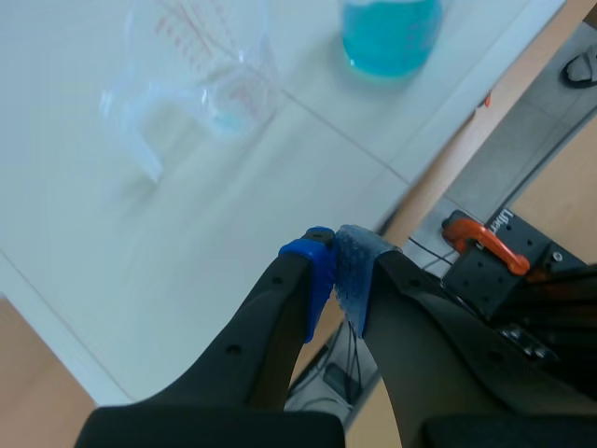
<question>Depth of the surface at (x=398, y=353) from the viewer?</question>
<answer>About 9.1 centimeters from the camera.</answer>
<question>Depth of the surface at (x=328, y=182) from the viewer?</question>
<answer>About 27.7 centimeters from the camera.</answer>
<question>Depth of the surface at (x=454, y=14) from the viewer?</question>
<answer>About 29.9 centimeters from the camera.</answer>
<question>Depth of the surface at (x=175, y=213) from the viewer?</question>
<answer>About 28.4 centimeters from the camera.</answer>
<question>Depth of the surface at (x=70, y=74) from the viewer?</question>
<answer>About 32.5 centimeters from the camera.</answer>
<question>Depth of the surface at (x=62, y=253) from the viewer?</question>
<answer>About 28.6 centimeters from the camera.</answer>
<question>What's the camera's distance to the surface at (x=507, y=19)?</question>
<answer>Its depth is about 29.3 centimeters.</answer>
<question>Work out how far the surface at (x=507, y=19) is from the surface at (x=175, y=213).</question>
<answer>Around 30.8 centimeters, point to point.</answer>
